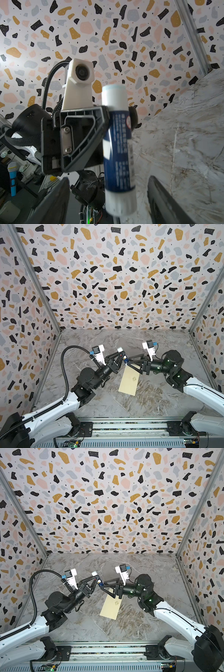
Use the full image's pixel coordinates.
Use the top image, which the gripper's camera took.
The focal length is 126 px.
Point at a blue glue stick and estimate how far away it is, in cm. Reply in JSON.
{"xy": [117, 150], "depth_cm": 9.5}
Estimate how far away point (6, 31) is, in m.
0.566
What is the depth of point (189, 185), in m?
0.351
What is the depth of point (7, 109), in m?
0.647
